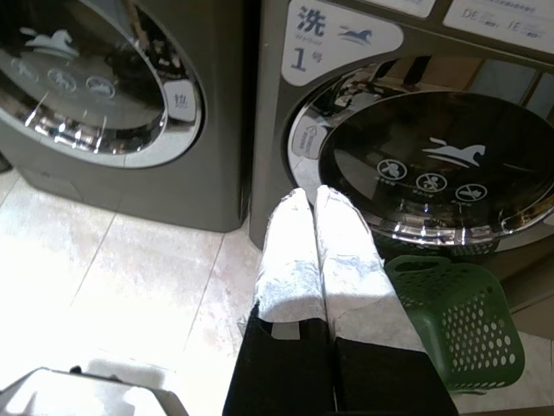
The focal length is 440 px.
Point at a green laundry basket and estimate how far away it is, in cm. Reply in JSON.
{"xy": [460, 320], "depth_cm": 112.6}
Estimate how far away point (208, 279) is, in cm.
123.4
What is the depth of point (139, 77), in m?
0.777
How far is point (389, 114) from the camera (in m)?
0.675
